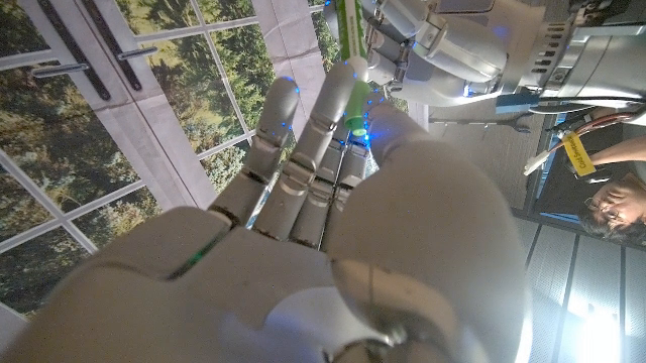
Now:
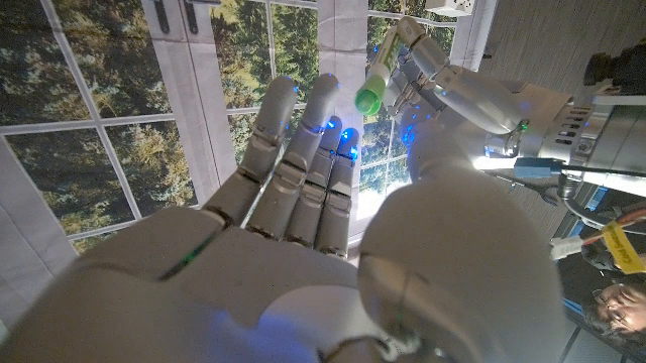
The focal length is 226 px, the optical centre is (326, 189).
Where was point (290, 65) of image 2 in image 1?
[248, 87]
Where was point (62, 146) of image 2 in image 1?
[30, 259]
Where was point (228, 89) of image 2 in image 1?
[192, 134]
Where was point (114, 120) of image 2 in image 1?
[80, 210]
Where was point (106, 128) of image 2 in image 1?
[74, 221]
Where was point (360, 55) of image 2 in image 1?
[314, 55]
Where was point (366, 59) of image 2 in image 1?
[322, 56]
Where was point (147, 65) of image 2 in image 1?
[98, 139]
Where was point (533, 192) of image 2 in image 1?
[505, 127]
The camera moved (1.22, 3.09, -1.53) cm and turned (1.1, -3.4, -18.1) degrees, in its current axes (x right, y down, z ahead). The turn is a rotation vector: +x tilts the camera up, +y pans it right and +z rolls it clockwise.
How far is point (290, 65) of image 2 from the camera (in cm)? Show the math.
In image 1: (248, 87)
Lens distortion: small, but non-square pixels can throw off triangulation
Depth by eye ≈ 52.5 cm
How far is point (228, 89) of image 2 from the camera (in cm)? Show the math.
In image 1: (192, 134)
Lens distortion: small, but non-square pixels can throw off triangulation
Depth by eye ≈ 48.1 cm
